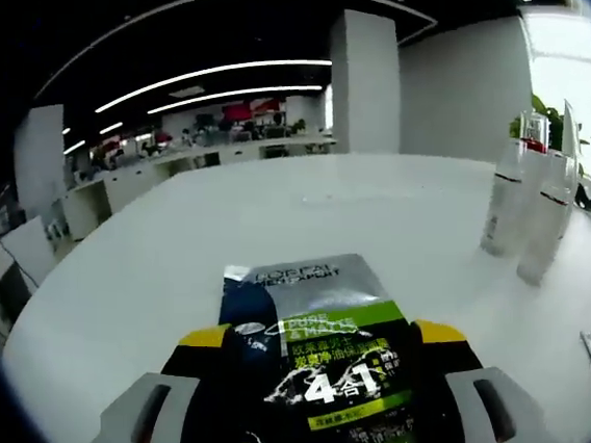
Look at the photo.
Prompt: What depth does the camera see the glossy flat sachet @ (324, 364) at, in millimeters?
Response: 94

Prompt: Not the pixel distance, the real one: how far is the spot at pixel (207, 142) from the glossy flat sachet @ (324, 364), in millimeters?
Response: 4642

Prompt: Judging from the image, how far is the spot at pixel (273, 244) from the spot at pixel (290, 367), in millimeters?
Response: 137

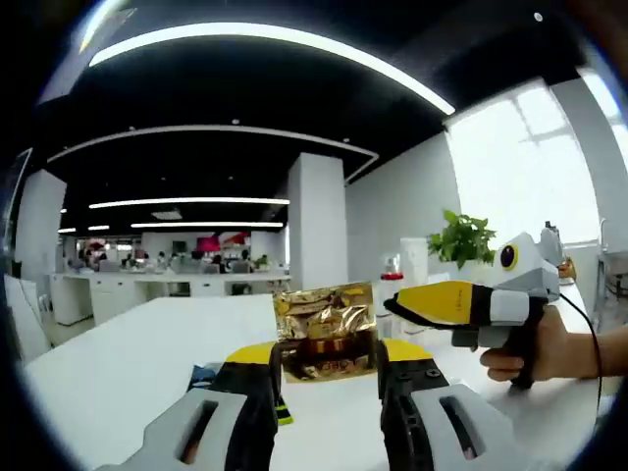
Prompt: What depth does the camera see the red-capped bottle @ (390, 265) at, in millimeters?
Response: 359

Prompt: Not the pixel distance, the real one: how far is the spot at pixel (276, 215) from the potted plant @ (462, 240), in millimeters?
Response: 4690

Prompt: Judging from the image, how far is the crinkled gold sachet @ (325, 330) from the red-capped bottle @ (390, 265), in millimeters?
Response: 270

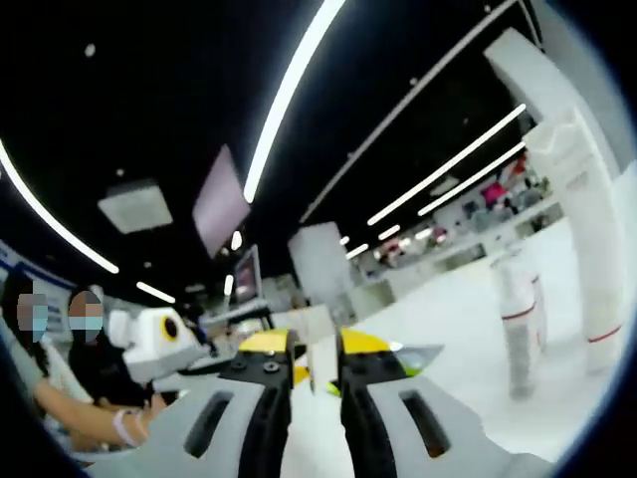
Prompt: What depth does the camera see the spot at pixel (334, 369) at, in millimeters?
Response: 342

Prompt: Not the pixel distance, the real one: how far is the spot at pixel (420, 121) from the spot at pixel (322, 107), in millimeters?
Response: 1588

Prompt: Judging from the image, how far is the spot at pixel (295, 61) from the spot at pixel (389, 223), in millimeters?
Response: 4216

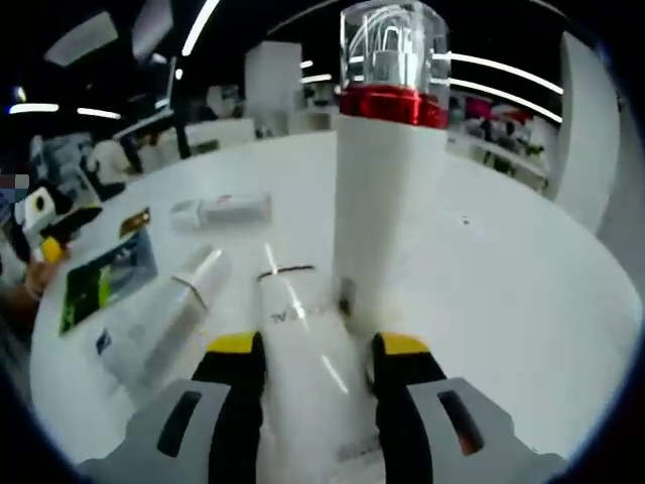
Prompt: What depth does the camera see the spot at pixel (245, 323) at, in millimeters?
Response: 129

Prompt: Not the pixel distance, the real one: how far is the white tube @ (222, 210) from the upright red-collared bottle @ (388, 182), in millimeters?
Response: 194

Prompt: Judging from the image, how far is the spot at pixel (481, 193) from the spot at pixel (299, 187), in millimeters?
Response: 359

